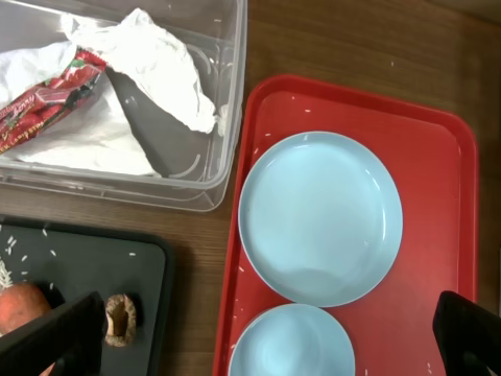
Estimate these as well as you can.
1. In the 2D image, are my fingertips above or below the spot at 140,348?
Above.
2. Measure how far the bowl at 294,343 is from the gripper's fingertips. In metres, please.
~0.277 m.
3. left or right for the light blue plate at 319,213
Right.
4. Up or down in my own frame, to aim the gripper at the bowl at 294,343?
Down.
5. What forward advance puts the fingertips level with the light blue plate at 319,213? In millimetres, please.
~254 mm.
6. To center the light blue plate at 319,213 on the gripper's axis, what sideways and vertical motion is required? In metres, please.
Right: 0.052 m and down: 0.117 m.
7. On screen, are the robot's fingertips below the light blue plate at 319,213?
Yes.
